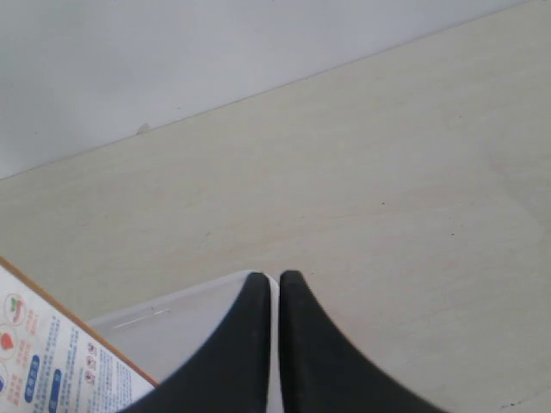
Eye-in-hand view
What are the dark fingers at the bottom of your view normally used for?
They are used for gripping and picking up objects.
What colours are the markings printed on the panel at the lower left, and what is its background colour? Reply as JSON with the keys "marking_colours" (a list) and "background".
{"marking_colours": ["blue", "red"], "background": "white"}
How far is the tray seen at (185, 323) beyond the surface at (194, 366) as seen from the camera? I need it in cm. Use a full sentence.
The distance from the camera to the tray seen at (185, 323) exceeds that to the surface at (194, 366) by 24.3 centimetres.
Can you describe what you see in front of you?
I see a pale, wood-like surface with a plain whitish area beyond it. At the lower left are a white, round-cornered object that looks like a tray or shallow container and a printed panel with a brownish-orange edge. My dark gripper fingers reach in from the bottom of the view.
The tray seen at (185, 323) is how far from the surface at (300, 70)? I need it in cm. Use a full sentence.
Taking depth into account, the surface at (300, 70) and the tray seen at (185, 323) are 33.6 centimetres apart.
